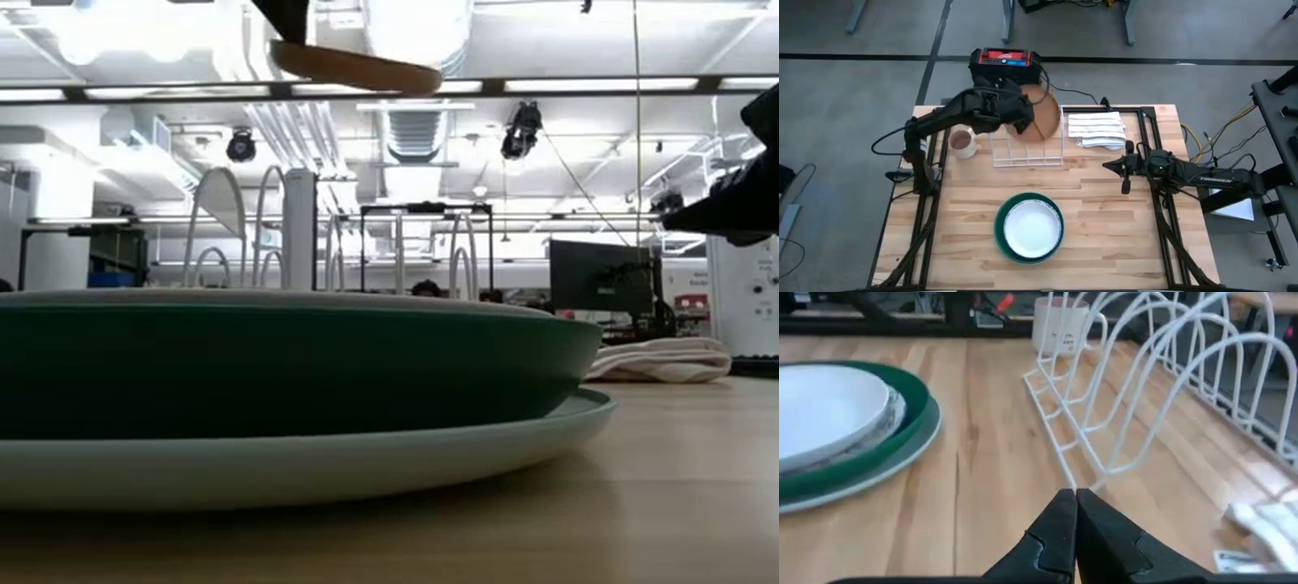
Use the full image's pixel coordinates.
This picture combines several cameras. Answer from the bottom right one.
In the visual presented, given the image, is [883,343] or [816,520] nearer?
[816,520]

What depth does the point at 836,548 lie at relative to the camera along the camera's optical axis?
0.250 metres

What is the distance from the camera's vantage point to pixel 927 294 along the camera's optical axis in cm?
186.3

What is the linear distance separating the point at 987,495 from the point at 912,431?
94 millimetres

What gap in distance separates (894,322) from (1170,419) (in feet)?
1.768

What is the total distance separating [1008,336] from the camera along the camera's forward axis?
2.340 feet

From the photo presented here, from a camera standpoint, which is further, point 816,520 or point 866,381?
point 866,381

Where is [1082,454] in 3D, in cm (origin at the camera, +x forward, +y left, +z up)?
(36.5, -4.7, -1.8)

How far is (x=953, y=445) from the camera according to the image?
0.372 m

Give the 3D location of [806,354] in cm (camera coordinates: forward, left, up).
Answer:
(57.2, 37.4, 13.5)

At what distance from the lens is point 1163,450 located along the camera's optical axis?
382 mm

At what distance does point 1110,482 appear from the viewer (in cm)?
33.0

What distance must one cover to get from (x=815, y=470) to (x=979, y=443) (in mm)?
152

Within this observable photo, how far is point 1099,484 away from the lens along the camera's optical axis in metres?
0.323

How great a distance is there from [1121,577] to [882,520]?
0.847 feet

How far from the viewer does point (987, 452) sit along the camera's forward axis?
364mm

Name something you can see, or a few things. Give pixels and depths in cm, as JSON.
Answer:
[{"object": "table", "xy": [1000, 485], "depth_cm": 31.9}]

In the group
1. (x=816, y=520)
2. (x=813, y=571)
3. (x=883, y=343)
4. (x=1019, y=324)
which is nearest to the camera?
(x=813, y=571)
